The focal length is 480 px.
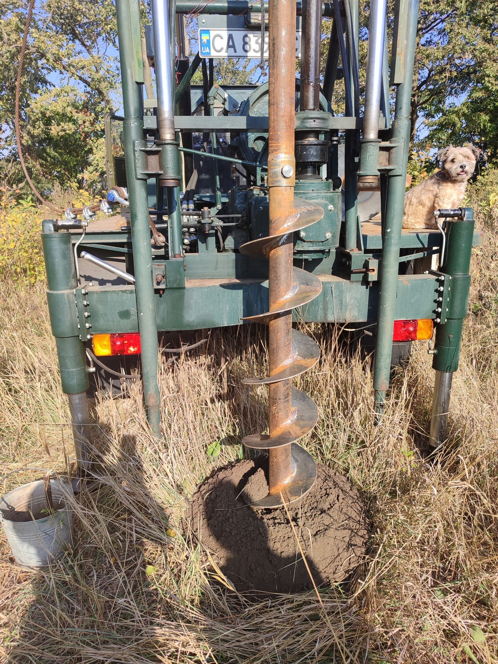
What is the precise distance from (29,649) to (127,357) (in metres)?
1.67

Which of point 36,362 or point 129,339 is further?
point 36,362

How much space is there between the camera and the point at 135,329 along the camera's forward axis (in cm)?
238

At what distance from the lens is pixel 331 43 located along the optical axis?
310 cm

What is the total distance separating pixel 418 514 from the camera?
6.97ft

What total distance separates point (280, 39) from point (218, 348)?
2.17 metres

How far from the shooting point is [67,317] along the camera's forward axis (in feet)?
7.50

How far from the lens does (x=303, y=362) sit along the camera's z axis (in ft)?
6.73

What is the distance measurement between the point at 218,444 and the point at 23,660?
132 cm

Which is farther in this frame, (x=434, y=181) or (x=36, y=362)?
(x=434, y=181)

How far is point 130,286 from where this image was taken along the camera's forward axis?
7.82 ft

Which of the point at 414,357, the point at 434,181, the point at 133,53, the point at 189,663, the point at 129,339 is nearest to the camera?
the point at 189,663

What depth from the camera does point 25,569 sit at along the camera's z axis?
2.19 meters

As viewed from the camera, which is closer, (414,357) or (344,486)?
(344,486)

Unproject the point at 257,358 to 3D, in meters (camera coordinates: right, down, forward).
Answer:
(0.06, 0.18, 3.27)

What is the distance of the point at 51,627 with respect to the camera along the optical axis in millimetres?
1883

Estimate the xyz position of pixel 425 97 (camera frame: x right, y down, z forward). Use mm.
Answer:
(4758, -6327, 13086)

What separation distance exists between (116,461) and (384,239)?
5.80 feet

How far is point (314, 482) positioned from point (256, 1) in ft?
9.39

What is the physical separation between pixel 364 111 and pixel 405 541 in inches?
76.5

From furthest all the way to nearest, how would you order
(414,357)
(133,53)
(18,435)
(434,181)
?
(434,181) → (414,357) → (18,435) → (133,53)

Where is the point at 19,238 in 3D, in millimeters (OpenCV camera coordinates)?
(-2957, -1202, 6230)

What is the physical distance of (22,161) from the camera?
3498 mm
